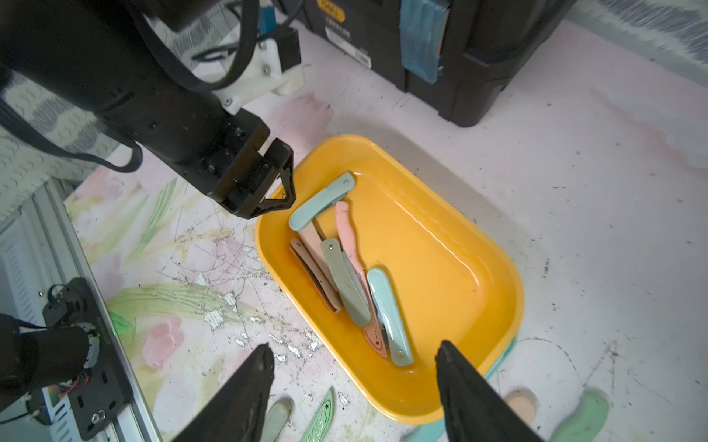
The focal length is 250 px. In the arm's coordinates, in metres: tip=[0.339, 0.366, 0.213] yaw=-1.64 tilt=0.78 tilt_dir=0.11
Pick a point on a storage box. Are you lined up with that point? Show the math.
Storage box: pixel (440, 245)
Where the gripper would land, going straight down: (381, 322)
Offset right in the image ≈ 0.069 m
Offset up in the image ≈ 0.078 m
Image right, in the arm's axes = (cos(yaw), sin(yaw)) = (cos(-1.64), sin(-1.64)) = (-0.069, -0.998)
Image up, in the arm's axes = (-sin(yaw), cos(yaw)) = (0.998, -0.069)
Move = offset right × image right + offset up × image up = 0.069 × (-0.069, -0.998) + 0.078 × (0.998, -0.069) = (0.073, -0.074) m
New position = tip + move = (0.339, 0.366) + (0.073, -0.074) = (0.412, 0.292) m
Length of the move = √(0.073² + (-0.074)²) = 0.104 m
Lined up (within 0.02 m)? 0.104 ≥ 0.02, so no
